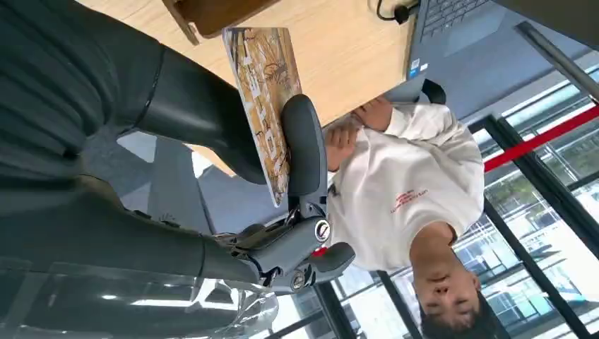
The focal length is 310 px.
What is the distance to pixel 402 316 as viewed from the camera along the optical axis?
311.4 cm

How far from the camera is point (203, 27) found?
201 millimetres

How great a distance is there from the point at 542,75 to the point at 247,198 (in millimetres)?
3371

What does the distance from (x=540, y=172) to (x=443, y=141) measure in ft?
9.325

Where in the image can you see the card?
[263,99]

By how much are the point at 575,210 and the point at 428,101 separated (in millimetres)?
2967

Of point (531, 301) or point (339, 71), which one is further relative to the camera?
point (531, 301)

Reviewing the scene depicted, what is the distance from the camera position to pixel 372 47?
1.655ft

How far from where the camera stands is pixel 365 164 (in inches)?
38.40

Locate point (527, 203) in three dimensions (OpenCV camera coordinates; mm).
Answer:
(2304, 323, 3072)

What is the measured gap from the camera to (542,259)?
9.481ft

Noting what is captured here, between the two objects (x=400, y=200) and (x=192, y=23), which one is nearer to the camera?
(x=192, y=23)

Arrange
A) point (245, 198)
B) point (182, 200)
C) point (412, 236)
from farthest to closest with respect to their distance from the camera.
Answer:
point (245, 198), point (182, 200), point (412, 236)

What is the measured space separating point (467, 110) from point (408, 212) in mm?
2777

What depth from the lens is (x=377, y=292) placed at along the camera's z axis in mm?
3272

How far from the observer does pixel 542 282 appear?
9.230 feet

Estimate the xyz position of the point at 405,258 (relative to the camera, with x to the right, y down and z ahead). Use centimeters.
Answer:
(32.4, 26.9, 94.4)

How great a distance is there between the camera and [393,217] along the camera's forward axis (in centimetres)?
96.4
